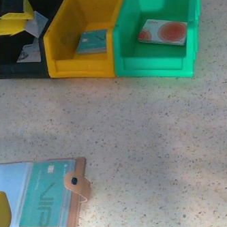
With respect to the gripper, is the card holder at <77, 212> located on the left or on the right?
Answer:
Confirmed: left.
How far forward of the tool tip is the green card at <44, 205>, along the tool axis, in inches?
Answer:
Roughly 7.2 in.
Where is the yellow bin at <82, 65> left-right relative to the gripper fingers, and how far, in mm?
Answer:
Should be 92 mm to the left.
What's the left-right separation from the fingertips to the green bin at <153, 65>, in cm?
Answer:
2.2 cm to the right, approximately.
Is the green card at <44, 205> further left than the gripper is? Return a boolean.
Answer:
True
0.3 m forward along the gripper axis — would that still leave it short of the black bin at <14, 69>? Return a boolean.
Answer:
True
